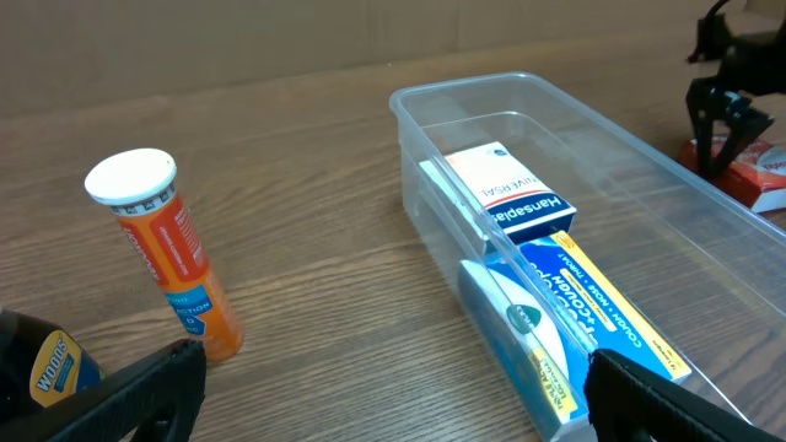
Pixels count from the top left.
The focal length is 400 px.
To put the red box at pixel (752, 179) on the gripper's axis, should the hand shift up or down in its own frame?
down
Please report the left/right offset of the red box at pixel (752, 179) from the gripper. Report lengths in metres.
right: 0.308
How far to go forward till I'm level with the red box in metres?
0.252
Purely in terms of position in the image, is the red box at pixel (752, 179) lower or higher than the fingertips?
higher
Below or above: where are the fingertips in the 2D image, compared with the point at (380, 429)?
above
